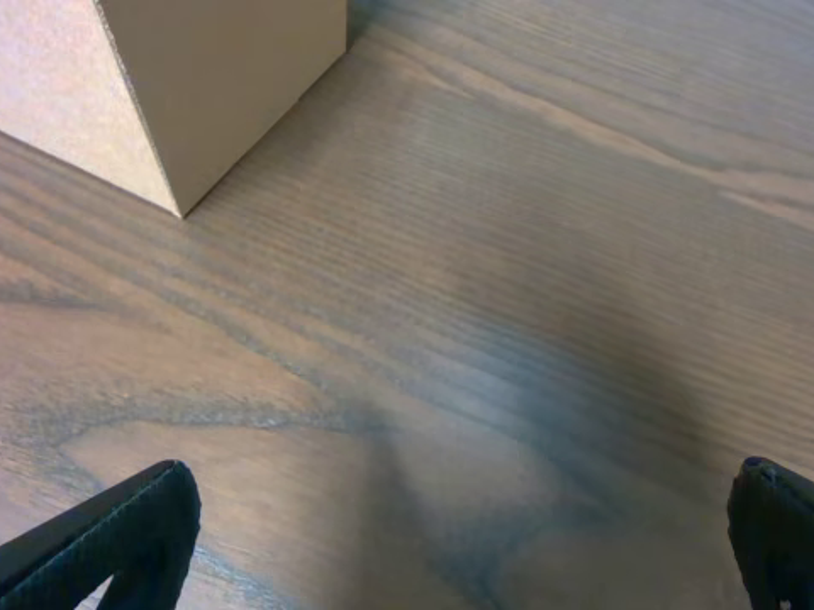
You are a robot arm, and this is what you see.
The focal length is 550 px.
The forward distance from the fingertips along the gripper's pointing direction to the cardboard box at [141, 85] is 11.3 centimetres.
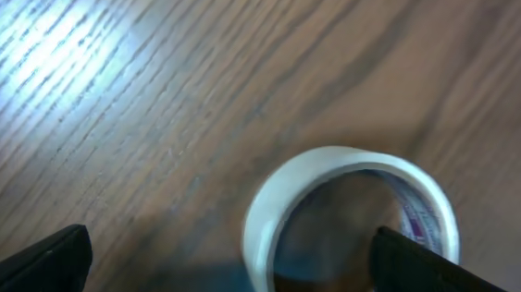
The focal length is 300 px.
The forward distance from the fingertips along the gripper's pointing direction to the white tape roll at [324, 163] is 2.9 centimetres.
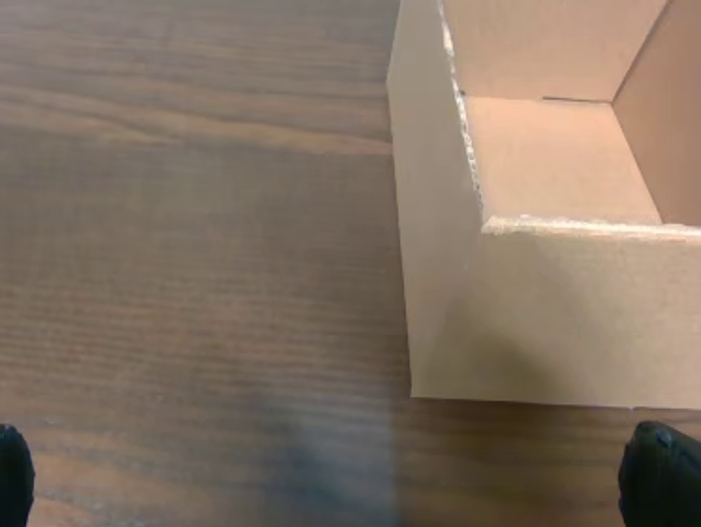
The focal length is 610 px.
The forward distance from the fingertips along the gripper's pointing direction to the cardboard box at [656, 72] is 24.9 centimetres.
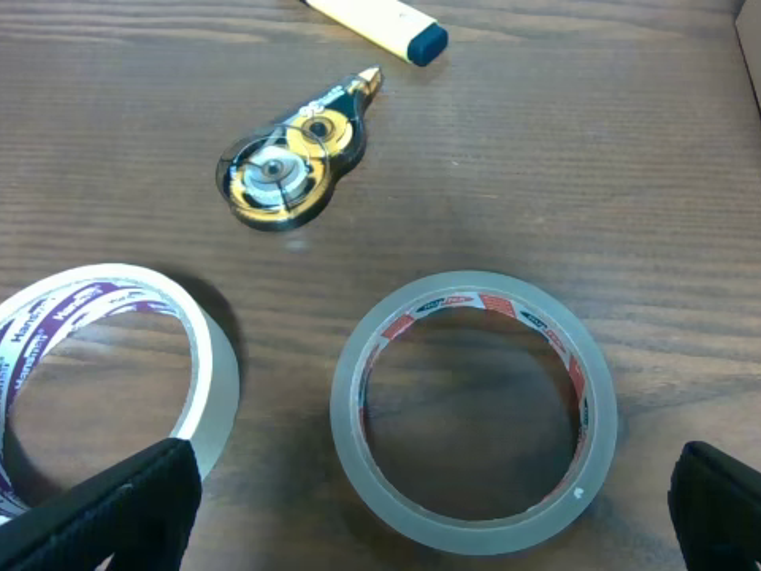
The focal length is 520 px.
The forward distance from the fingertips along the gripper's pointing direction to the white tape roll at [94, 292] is 9.6 centimetres.
